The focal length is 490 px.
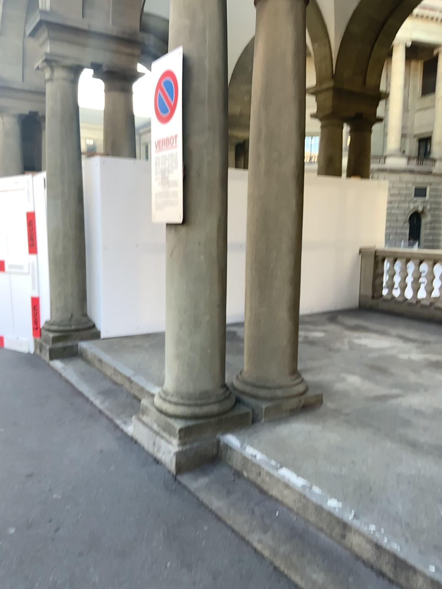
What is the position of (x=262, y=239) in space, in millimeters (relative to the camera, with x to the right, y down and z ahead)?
(306, -352, 3559)

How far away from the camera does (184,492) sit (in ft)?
9.04

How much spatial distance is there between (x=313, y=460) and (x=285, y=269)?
1345 millimetres

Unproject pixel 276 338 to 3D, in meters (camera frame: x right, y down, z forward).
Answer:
(0.41, 0.37, 3.63)

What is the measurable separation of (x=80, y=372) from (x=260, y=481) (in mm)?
2625

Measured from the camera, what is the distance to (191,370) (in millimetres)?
3258

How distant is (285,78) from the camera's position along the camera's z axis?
337 centimetres

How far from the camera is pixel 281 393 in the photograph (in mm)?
3520

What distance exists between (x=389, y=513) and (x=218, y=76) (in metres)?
2.63

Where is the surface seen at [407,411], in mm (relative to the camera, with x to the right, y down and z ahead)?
(1321, 874, 3473)

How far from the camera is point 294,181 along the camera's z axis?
3498mm

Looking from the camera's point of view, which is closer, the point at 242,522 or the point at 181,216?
the point at 242,522

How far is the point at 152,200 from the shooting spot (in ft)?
10.8

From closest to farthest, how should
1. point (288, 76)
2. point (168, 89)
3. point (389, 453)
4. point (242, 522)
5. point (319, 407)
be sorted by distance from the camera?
1. point (242, 522)
2. point (389, 453)
3. point (168, 89)
4. point (288, 76)
5. point (319, 407)

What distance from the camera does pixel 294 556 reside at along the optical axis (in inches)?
87.8

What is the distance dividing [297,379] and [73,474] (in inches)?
66.5

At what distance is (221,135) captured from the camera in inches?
124

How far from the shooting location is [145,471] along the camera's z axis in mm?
2998

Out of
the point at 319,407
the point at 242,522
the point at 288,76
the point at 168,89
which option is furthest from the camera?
the point at 319,407

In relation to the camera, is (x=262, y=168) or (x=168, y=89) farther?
(x=262, y=168)

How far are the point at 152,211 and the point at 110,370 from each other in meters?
1.94

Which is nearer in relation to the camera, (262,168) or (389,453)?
(389,453)

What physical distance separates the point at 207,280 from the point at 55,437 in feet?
5.16
